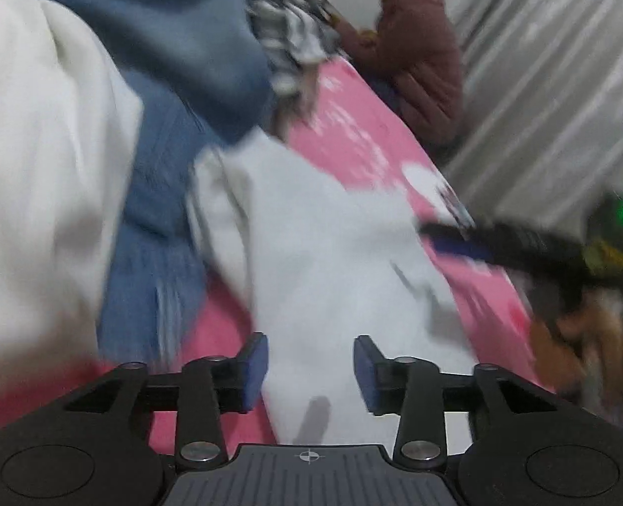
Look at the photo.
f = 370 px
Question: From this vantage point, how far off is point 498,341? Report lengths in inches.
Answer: 14.4

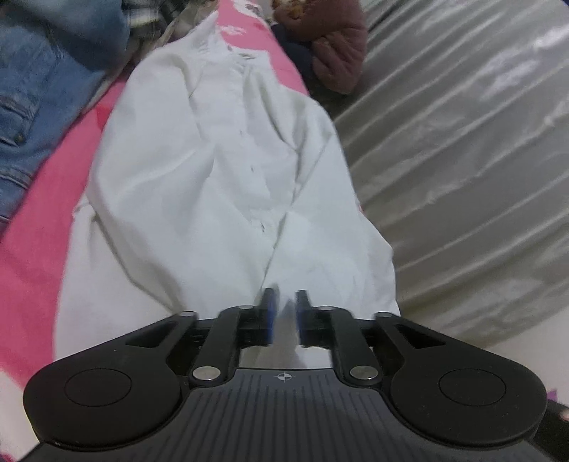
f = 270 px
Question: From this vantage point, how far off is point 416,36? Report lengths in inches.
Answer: 36.7

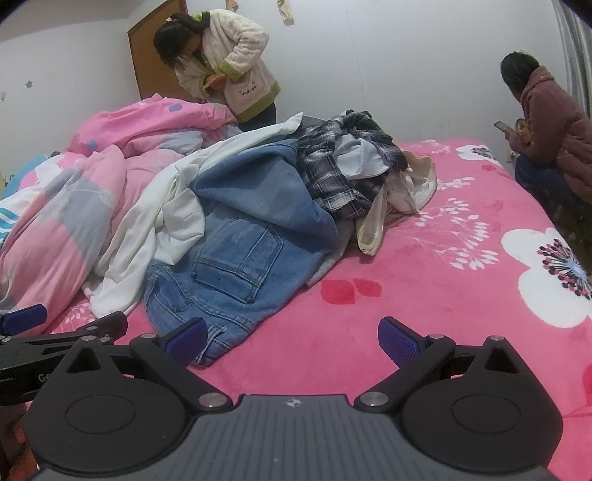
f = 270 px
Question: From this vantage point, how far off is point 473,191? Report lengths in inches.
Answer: 17.3

